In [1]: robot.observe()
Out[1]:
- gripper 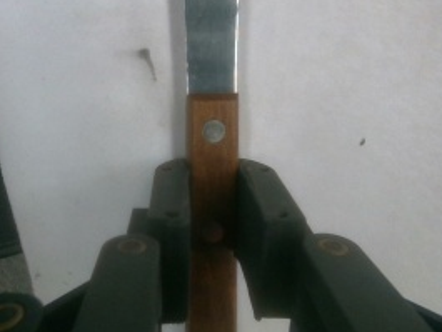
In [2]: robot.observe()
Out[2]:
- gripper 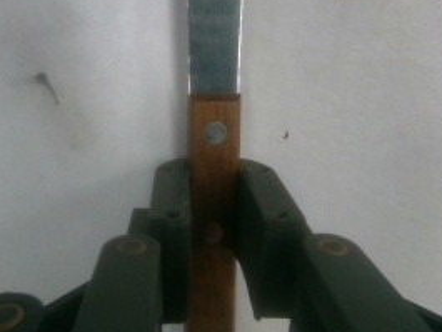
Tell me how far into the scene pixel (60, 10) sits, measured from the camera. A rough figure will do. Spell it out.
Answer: four inches
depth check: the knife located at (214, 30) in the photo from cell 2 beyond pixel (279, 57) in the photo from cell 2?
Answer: no
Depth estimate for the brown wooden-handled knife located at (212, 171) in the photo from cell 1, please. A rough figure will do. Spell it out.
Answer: three inches
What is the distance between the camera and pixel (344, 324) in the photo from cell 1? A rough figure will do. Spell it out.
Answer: two inches
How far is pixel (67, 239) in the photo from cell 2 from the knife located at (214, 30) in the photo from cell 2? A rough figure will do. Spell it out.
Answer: three inches
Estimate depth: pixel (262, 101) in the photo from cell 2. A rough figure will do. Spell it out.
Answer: four inches
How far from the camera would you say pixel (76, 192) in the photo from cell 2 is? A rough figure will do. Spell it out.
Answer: four inches
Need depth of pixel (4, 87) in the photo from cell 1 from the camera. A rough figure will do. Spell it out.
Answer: four inches
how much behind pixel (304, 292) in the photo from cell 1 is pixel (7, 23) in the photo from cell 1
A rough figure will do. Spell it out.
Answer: one inch
